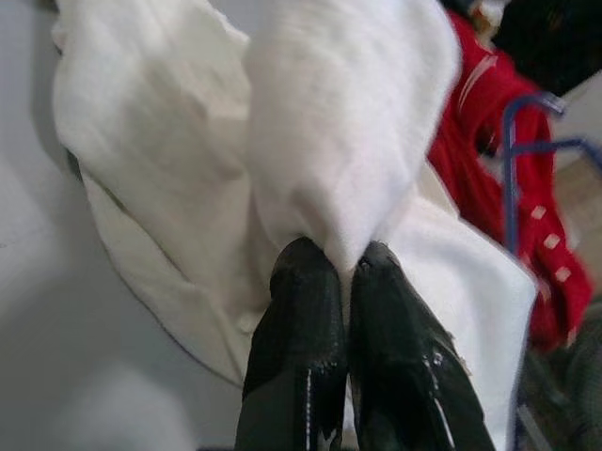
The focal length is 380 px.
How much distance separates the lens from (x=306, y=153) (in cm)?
7.9

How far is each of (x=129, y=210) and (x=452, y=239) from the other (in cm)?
11.8

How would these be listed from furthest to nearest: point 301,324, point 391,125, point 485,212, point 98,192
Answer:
1. point 485,212
2. point 98,192
3. point 391,125
4. point 301,324

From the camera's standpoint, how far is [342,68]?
0.291 feet

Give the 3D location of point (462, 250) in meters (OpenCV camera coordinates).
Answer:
(0.054, 0.007, 0.130)

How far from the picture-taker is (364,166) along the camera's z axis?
79 mm

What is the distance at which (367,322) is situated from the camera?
6.7 centimetres

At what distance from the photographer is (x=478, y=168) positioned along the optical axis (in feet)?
1.25

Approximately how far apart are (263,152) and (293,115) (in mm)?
11

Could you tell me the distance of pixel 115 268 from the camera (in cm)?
13.3

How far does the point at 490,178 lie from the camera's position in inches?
14.83

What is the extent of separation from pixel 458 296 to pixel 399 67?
0.08 m

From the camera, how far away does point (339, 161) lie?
78mm

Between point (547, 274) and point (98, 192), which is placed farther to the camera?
point (547, 274)

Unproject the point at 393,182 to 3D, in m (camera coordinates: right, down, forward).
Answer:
(0.019, -0.010, 0.082)

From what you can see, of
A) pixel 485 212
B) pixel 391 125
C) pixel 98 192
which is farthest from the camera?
pixel 485 212

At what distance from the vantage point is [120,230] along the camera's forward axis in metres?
0.14

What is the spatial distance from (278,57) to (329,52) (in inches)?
0.48

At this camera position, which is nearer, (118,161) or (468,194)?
(118,161)

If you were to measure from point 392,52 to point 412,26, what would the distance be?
12mm

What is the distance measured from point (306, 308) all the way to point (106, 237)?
10.0cm

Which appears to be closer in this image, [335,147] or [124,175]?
[335,147]

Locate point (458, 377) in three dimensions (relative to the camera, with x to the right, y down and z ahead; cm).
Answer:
(2.5, 2.4, 6.1)
